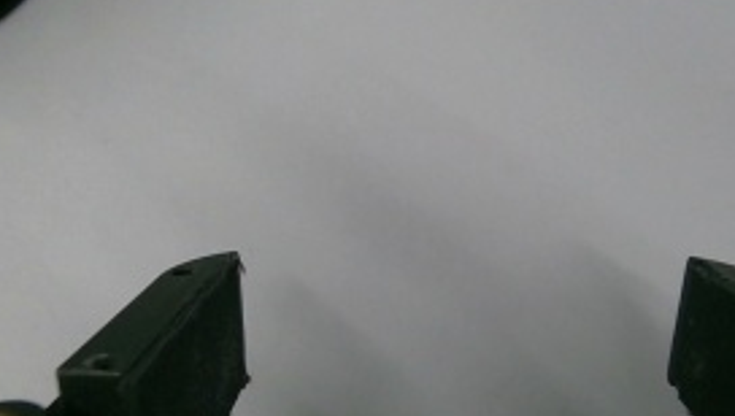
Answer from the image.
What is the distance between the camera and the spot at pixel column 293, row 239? 13.7 cm
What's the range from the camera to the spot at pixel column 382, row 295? 13.0 cm
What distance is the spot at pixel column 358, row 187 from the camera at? 14.3 cm
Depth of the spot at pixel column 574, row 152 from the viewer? 14.6 cm
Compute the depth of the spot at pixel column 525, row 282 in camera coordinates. 13.0 cm
